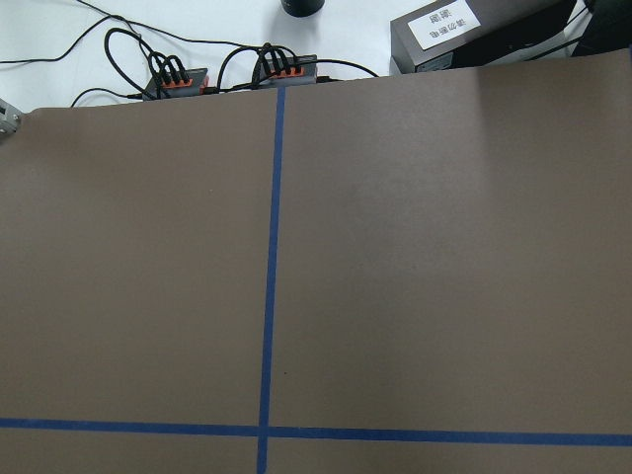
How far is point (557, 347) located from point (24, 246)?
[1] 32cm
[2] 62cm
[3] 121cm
2
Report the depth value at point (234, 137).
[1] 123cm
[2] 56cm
2
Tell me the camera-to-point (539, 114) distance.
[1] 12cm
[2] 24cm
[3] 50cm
3
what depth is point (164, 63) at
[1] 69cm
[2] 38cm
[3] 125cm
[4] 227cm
1
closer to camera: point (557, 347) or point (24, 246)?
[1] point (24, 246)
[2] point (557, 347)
2
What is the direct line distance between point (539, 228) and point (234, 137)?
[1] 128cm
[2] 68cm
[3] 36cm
3
